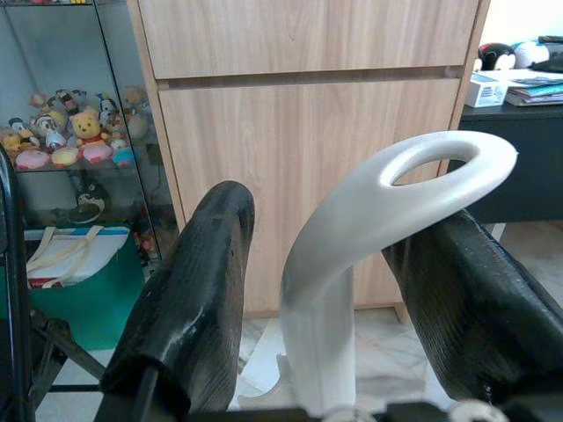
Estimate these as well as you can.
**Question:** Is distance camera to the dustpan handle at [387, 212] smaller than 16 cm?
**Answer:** Yes.

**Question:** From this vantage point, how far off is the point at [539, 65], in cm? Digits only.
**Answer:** 108.6

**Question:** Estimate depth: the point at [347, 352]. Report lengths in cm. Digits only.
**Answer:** 10.6

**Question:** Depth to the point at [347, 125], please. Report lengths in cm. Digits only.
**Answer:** 67.8

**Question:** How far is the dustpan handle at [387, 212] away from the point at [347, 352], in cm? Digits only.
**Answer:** 5.7

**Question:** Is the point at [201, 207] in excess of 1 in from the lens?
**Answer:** Yes.

